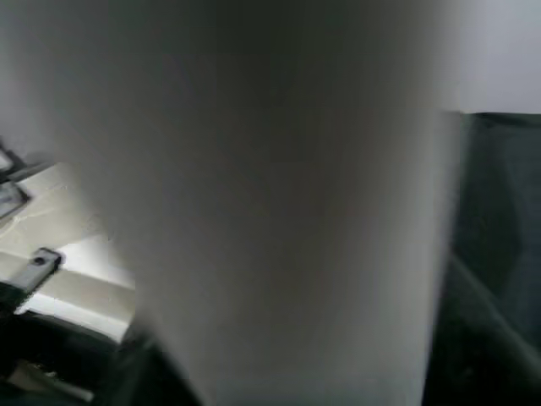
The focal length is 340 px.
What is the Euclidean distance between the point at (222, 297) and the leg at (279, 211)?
0.7 in.
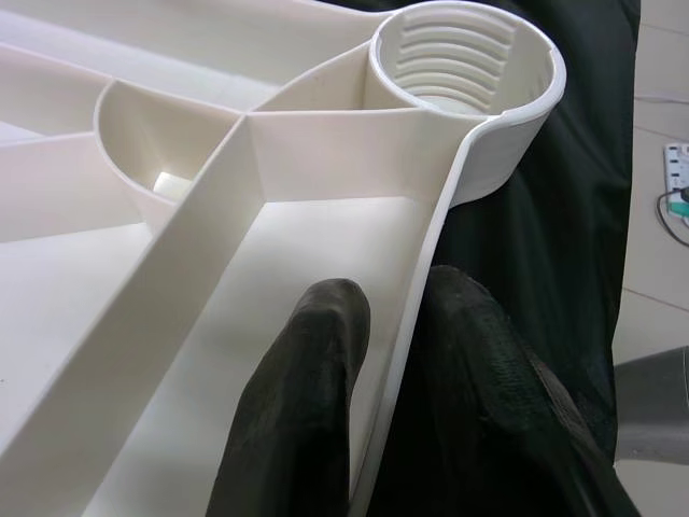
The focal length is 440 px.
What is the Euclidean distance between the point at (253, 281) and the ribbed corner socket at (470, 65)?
4.3 in.
